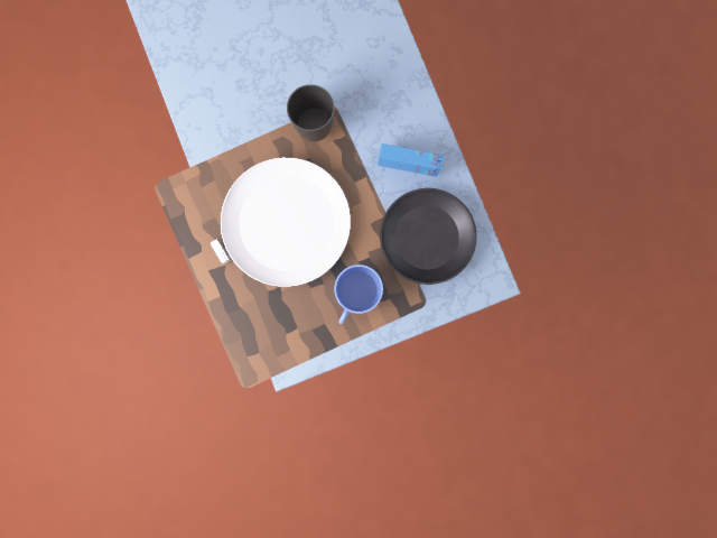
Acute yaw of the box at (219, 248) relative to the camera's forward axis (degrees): 31
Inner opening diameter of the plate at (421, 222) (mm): 199
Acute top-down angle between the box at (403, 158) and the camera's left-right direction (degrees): 11
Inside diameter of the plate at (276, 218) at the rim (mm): 276
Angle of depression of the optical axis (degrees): 86
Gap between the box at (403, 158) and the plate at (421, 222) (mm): 32
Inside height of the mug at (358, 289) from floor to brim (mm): 83
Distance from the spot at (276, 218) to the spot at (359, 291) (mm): 244
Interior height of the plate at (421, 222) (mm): 25
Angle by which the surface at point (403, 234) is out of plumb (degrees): 90
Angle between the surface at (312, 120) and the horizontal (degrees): 0
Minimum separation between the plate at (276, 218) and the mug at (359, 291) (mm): 29
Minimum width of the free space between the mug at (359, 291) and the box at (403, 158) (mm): 230
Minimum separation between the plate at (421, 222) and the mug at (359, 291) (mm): 38
